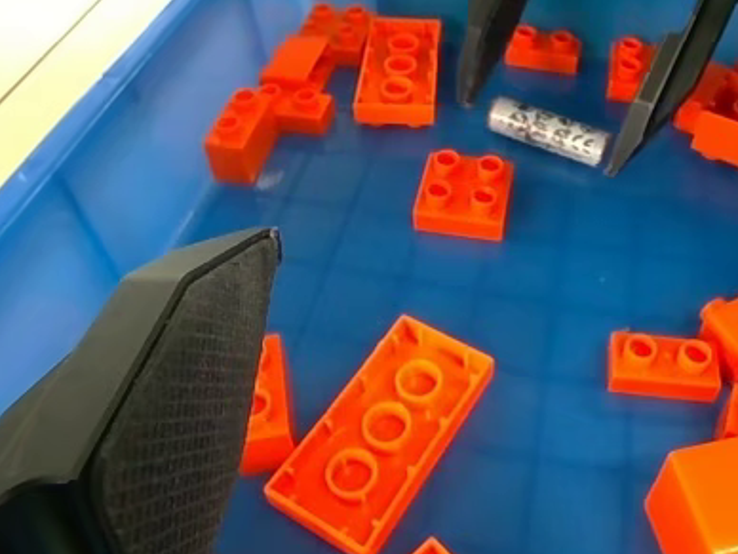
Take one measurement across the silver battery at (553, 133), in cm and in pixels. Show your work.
Real span ~ 4.5 cm
Endpoints: (490, 111), (603, 151)
Apparent span = sqrt((603 - 490)**2 + (151 - 111)**2) = 120 px
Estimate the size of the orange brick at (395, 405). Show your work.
Real span ~ 6.0 cm
Endpoints: (314, 530), (442, 334)
Apparent span = sqrt((442 - 314)**2 + (530 - 334)**2) = 234 px
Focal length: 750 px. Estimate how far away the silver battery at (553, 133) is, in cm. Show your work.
Depth = focal length * real span / apparent span = 750 * 4.5 / 120 = 28.1 cm
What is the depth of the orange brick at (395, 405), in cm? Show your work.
Depth = focal length * real span / apparent span = 750 * 6.0 / 234 = 19.2 cm
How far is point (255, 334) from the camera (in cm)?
9.2
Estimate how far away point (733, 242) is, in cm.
25.3
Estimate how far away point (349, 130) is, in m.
0.290
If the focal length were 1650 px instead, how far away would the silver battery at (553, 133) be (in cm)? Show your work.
Depth = focal length * real span / apparent span = 1650 * 4.5 / 120 = 61.9 cm
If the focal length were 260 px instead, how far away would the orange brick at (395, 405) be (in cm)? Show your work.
Depth = focal length * real span / apparent span = 260 * 6.0 / 234 = 6.7 cm
